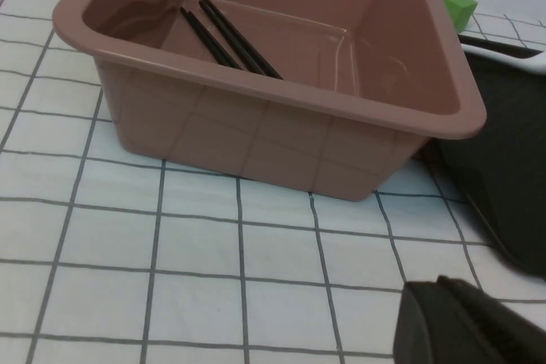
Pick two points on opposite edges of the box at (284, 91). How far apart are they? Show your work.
Physical span: about 20.3 cm
Opposite edges: (104, 91), (478, 91)
Apparent span = 478 - 104 = 374 px
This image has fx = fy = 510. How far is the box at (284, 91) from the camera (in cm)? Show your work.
Distance = focal length * physical span / apparent span = 510 * 20.3 / 374 = 27.7 cm
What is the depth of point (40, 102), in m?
0.34
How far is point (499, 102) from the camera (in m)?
0.45
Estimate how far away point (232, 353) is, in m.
0.24
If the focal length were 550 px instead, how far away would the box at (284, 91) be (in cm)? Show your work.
Distance = focal length * physical span / apparent span = 550 * 20.3 / 374 = 29.9 cm
